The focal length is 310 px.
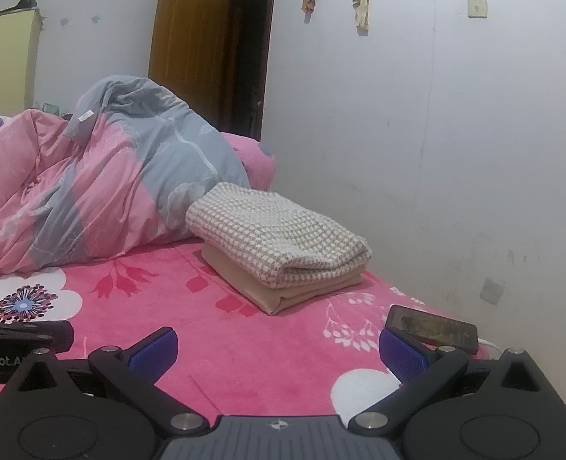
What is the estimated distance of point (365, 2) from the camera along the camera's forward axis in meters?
1.24

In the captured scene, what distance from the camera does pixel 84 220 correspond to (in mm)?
539

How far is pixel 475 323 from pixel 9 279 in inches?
57.99

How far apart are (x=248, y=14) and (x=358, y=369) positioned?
8.940 feet

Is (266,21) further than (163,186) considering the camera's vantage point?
Yes

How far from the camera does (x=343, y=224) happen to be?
1608 millimetres

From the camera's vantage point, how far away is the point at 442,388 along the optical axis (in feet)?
0.20

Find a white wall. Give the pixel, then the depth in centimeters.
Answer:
(472,133), 100.0 centimeters

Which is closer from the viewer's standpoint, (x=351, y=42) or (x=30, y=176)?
(x=30, y=176)

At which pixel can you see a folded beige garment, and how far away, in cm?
[282, 288], 47.2 cm

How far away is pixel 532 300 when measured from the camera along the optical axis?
850mm

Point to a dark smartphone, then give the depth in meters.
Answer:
(430, 324), 0.458 meters

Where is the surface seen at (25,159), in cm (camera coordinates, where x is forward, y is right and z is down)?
(54.8, -60.0, -18.2)

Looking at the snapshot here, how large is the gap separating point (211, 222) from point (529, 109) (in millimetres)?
1098

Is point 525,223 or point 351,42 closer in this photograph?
point 525,223

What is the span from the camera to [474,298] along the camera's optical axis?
1.05 meters

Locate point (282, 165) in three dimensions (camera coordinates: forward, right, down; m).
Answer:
(1.992, -0.004, -0.411)

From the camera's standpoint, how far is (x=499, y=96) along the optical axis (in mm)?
878

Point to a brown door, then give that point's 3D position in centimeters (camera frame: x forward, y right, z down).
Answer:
(189, 44), at (219.2, -75.3, -152.9)

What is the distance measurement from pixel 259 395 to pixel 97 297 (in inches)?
13.37

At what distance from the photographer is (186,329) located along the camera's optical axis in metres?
0.42

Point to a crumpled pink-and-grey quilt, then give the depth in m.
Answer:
(83, 184), 0.553 m

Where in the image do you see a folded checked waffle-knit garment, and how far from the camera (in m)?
[277,233], 0.532 m
